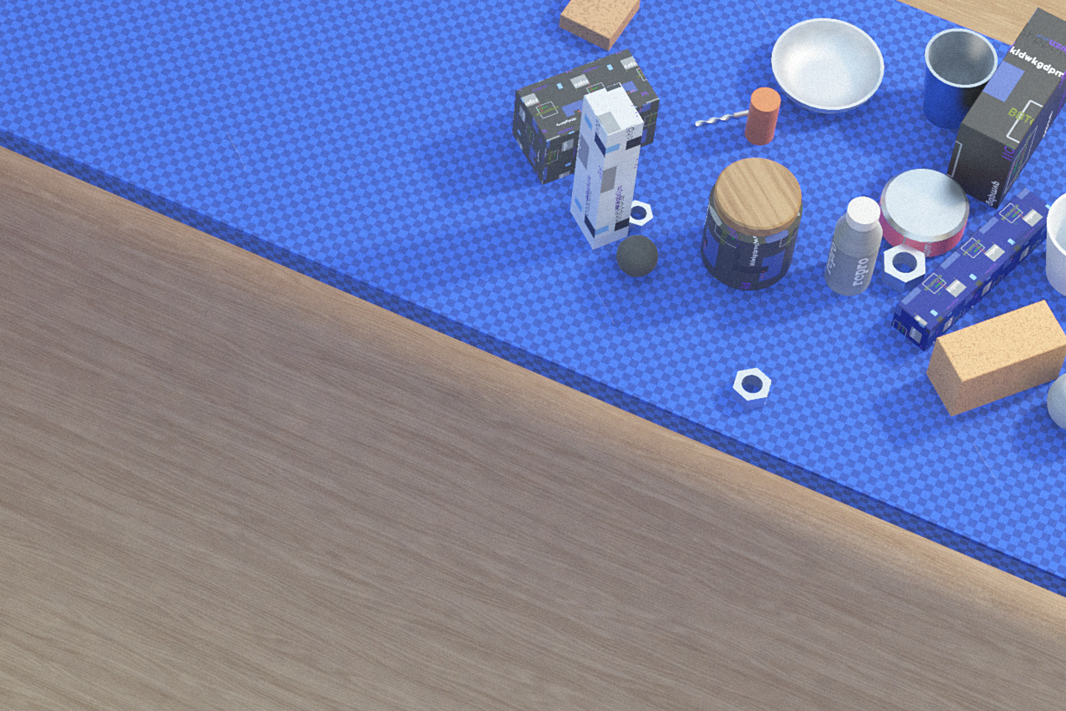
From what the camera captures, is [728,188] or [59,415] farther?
[59,415]

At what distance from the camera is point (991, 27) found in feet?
13.80

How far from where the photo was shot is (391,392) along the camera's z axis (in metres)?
3.88

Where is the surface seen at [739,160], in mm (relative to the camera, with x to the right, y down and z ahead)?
(192, -182, 3209)

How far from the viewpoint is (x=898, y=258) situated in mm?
3275

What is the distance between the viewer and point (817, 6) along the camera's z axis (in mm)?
3440

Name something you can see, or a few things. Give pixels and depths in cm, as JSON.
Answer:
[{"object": "ball", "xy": [637, 256], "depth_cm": 322.8}]

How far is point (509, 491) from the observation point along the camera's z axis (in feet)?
12.56

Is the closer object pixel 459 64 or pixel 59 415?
pixel 459 64

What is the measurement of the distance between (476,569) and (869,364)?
2.312 feet

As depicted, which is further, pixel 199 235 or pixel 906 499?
pixel 199 235

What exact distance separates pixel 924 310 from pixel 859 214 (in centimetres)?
11.5

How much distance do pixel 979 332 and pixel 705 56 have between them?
43.0cm

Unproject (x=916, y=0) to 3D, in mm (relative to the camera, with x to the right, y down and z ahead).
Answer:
(470, -435, 4220)

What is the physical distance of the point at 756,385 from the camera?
126.08 inches

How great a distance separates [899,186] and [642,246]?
26.0 centimetres

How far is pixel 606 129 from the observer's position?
311.4cm

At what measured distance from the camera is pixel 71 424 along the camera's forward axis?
384.0 centimetres
